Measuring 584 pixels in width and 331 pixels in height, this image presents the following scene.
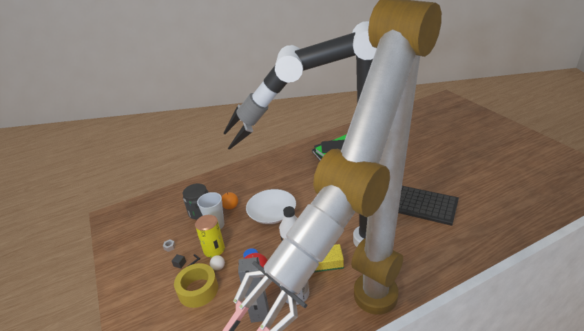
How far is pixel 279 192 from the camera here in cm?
138.8

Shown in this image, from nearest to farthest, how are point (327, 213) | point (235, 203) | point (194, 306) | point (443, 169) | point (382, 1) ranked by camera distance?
point (327, 213)
point (382, 1)
point (194, 306)
point (235, 203)
point (443, 169)

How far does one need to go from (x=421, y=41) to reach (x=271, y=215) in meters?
0.826

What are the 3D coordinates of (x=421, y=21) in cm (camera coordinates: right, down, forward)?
(20.4, -22.6, 63.1)

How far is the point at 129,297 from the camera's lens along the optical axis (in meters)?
1.121

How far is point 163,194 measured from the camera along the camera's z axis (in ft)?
4.904

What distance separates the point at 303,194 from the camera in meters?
1.420

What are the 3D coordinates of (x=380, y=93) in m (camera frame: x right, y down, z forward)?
(0.142, -0.115, 0.643)

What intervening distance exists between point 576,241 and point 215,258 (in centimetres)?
92.4

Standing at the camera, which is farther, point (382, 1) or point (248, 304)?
point (382, 1)

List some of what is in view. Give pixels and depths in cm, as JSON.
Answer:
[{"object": "cube", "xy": [178, 261], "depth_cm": 117.6}, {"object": "jar", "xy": [193, 198], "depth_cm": 130.5}, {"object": "ball", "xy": [217, 263], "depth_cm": 114.6}]

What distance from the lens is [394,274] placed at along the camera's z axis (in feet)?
3.134

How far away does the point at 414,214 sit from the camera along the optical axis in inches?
49.93

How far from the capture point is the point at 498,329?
1.021 meters

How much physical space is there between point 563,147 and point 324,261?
106.0cm

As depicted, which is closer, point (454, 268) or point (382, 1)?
point (382, 1)

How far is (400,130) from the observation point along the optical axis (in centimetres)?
75.7

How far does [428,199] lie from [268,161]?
0.630 meters
